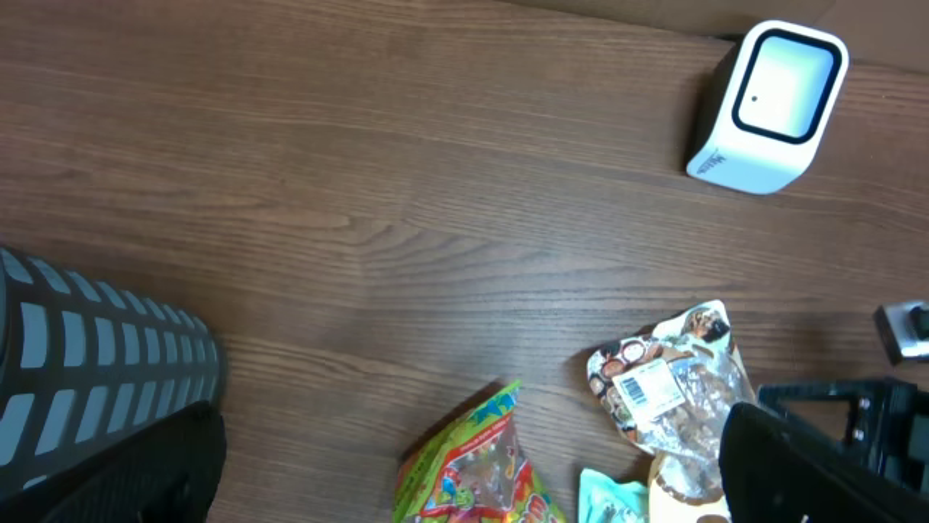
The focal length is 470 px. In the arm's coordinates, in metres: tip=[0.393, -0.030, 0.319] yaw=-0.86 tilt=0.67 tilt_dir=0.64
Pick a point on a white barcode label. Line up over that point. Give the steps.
White barcode label: at (649, 391)
Where the gripper would land: (444, 377)
Gap right in the picture ≈ 0.168 m
Gap up in the picture ≈ -0.009 m
Picture right, in the arm's axes = (cos(yaw), sin(yaw)) = (cos(-0.86), sin(-0.86)) = (0.652, -0.758)
Picture up, in the arm's axes = (-sin(yaw), cos(yaw)) = (0.758, 0.652)
Move = gap right × picture right + gap up × picture up = 0.168 × (0.652, -0.758) + (-0.009) × (0.758, 0.652) = (0.103, -0.133) m
Goal = tip + move = (0.393, -0.030) + (0.103, -0.133) = (0.496, -0.163) m
Length of the move = √(0.103² + (-0.133)²) = 0.168 m
Lined up to begin with (within 0.02 m)? 0.168 ≥ 0.02, so no
